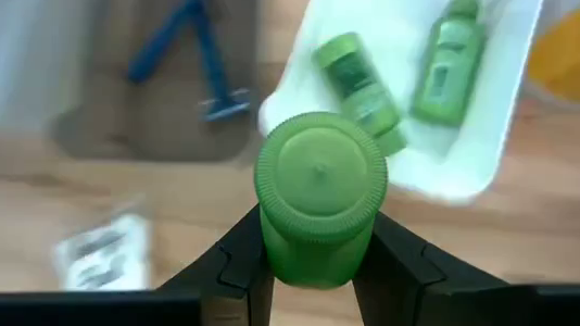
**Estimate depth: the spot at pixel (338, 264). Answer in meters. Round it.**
Approximately 0.08m.

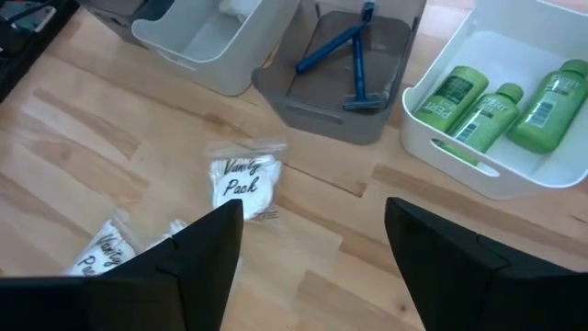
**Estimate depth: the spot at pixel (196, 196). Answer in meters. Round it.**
Approximately 0.35m.

